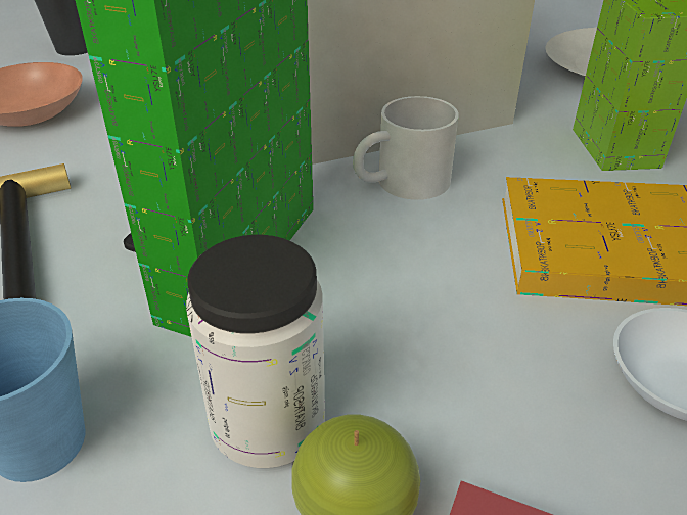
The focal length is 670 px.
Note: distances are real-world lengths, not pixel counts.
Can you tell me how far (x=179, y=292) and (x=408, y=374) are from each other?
0.586 feet

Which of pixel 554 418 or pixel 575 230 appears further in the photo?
pixel 575 230

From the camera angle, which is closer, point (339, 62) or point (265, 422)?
point (265, 422)

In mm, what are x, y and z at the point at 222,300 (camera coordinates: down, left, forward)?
(23, 64, 354)

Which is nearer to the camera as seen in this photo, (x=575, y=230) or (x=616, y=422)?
(x=616, y=422)

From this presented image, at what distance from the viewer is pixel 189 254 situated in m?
0.463

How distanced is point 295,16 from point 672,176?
42.7 centimetres

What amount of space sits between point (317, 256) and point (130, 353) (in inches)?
7.22

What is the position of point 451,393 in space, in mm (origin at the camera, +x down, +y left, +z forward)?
(96, -76, 480)

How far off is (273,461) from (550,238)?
306 mm

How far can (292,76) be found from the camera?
1.770 feet

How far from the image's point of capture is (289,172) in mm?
580

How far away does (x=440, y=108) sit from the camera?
0.678 m

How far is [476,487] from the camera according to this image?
0.390 meters

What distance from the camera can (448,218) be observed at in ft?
2.125

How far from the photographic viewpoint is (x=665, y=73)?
2.131 ft

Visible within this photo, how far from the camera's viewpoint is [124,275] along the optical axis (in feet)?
1.901
